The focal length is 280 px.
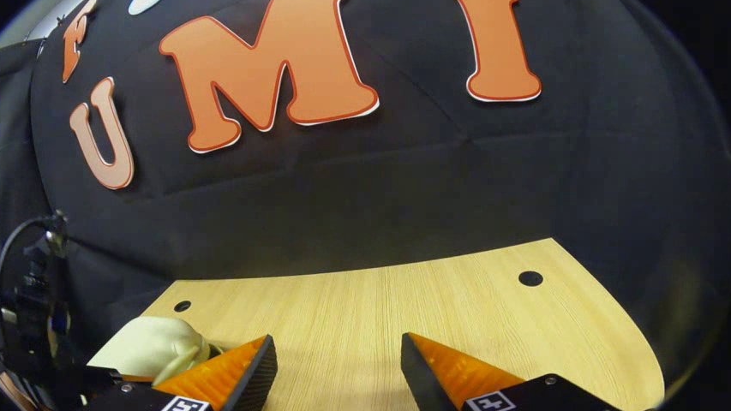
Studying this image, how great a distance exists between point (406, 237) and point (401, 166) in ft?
0.592

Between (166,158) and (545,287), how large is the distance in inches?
32.57

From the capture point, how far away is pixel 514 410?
0.191 ft

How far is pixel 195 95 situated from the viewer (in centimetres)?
40.4

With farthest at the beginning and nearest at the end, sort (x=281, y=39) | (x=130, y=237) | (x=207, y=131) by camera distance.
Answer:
1. (x=130, y=237)
2. (x=207, y=131)
3. (x=281, y=39)

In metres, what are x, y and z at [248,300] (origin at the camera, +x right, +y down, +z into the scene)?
(-0.265, 0.243, 0.576)

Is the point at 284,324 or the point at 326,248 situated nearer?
the point at 284,324

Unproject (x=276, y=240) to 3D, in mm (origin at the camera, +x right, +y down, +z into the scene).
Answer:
(-190, 82, 583)

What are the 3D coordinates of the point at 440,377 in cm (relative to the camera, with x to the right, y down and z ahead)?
(3.5, 7.9, 9.5)

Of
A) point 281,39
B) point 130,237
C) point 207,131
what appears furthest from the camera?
point 130,237

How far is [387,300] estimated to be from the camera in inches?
20.97

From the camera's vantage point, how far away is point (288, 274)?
64.1 centimetres

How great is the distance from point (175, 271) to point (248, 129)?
49.6 centimetres

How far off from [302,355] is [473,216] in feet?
1.483

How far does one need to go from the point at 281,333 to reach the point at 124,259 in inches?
21.03

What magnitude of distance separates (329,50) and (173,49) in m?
0.290

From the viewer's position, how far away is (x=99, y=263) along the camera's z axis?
0.517 meters

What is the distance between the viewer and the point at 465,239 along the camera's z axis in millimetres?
602

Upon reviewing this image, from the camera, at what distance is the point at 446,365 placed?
105 mm

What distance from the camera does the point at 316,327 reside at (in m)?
0.474

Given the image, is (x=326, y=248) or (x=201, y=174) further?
(x=326, y=248)

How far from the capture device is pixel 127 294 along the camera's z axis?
56.9cm
